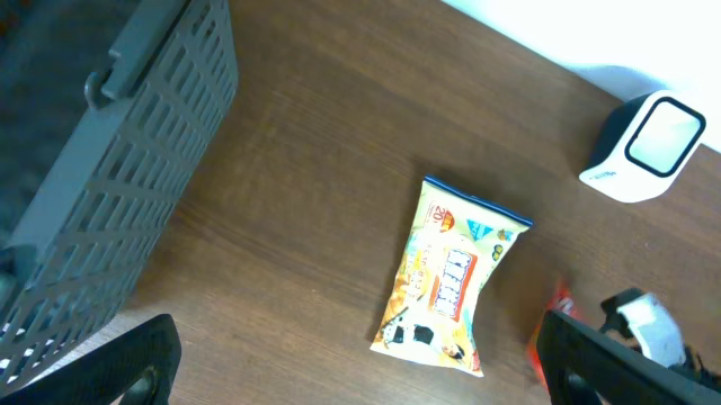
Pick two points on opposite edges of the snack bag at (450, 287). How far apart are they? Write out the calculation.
Actual span ≈ 20.3 cm
Edge pixels: (426, 363), (479, 199)
Span in pixels = √((479 - 426)² + (363 - 199)²) = 172 px
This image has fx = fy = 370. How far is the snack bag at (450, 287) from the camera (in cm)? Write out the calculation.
Distance = focal length · actual span / span in pixels = 370 · 20.3 / 172 = 43.7 cm
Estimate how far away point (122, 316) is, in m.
0.417
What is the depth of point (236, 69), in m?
0.397
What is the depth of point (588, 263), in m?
0.499
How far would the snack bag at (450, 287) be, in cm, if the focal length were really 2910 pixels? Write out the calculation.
Distance = focal length · actual span / span in pixels = 2910 · 20.3 / 172 = 343.4 cm
